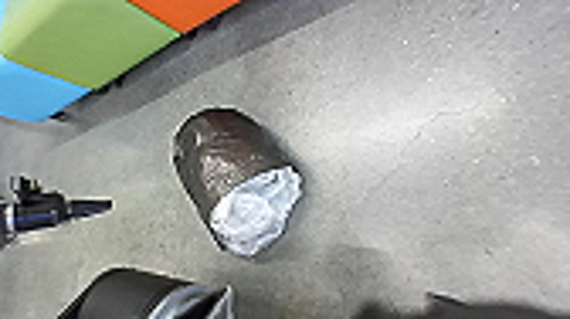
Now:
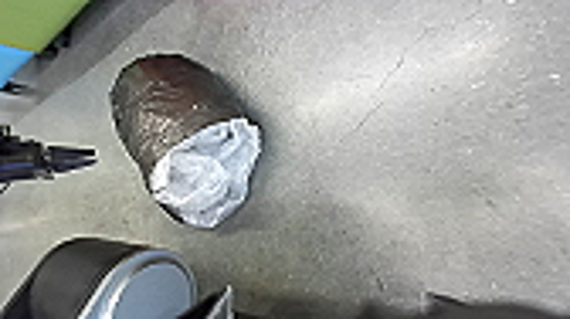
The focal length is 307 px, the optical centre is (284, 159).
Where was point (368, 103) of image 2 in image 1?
[391, 164]
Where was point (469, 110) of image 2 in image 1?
[471, 178]
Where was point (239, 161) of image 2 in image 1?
[281, 201]
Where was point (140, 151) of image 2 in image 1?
[207, 187]
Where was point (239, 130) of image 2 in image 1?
[283, 175]
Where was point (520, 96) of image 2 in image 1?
[509, 172]
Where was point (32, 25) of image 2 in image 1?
[100, 69]
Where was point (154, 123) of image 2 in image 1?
[219, 166]
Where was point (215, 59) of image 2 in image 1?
[260, 113]
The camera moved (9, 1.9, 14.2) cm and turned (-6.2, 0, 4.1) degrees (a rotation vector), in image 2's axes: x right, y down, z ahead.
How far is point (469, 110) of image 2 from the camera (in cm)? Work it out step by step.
Match in image 1: (471, 178)
Lens distortion: small
Without the rotation = (471, 178) rotated by (6.2, 0, -4.1) degrees = (471, 131)
Shift in y = 131 − 110 = 21 px
Pixels from centre = 131 − 159 = -28 px
Depth = (focal length × move down − pixels from centre × move ahead) ÷ shift = (307 × 1.9 − (-28) × 14.2) ÷ 21 = (583.3 − (-397.6)) ÷ 21 = 980.9 ÷ 21 = 46.7 cm
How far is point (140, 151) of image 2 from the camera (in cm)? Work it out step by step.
Match in image 1: (207, 187)
Lens distortion: small
Without the rotation = (207, 187) rotated by (6.2, 0, -4.1) degrees = (208, 159)
Shift in x = 208 − 140 = 68 px
Pixels from centre = 208 − 284 = -76 px
Depth = (focal length × move right − pixels from centre × move ahead) ÷ shift = (307 × 9 − (-76) × 14.2) ÷ 68 = (2763 − (-1079.2)) ÷ 68 = 3842.2 ÷ 68 = 56.5 cm
